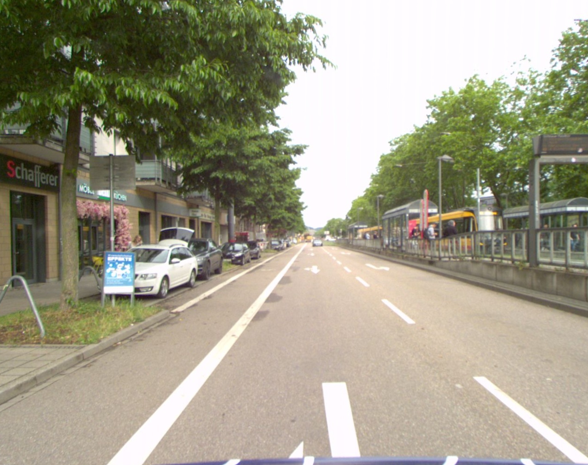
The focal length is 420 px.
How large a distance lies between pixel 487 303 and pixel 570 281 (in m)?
1.89

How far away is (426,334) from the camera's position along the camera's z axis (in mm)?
7096

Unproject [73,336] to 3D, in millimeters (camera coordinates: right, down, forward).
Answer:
(-3608, 1715, 7026)

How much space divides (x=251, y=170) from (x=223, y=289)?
801 cm

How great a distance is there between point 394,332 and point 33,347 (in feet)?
18.9

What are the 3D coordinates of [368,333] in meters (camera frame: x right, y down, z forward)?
(1.31, 1.79, 7.34)

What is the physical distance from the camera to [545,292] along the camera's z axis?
9.29 meters

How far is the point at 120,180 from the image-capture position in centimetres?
926

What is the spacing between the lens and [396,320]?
27.4 feet

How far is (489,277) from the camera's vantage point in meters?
12.3

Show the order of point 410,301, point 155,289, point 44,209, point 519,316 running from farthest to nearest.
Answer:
point 44,209, point 155,289, point 410,301, point 519,316

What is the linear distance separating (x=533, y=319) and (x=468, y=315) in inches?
46.3

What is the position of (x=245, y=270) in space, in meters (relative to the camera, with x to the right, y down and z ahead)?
(-2.63, 2.10, 23.14)

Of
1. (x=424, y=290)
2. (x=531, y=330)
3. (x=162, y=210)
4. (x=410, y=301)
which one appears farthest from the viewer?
(x=162, y=210)

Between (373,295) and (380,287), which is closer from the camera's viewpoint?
(373,295)

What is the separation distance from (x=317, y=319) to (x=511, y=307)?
441 cm

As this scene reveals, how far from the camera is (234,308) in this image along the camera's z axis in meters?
10.7

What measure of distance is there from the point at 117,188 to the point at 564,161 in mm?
10345

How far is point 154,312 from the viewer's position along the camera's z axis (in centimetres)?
1061

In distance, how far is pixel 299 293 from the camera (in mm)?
13072

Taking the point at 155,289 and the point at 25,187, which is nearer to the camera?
the point at 155,289

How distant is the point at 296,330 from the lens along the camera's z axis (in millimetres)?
7800
